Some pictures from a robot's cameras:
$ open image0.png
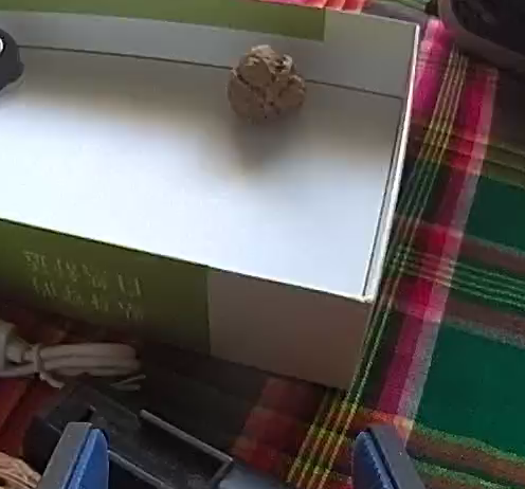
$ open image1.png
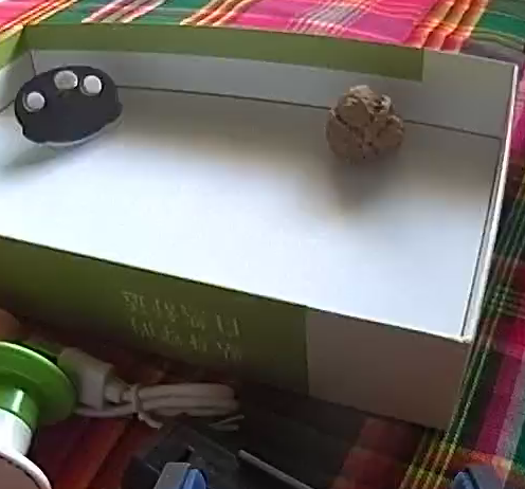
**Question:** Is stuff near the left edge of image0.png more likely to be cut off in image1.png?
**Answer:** no

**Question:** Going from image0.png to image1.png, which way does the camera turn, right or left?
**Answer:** left

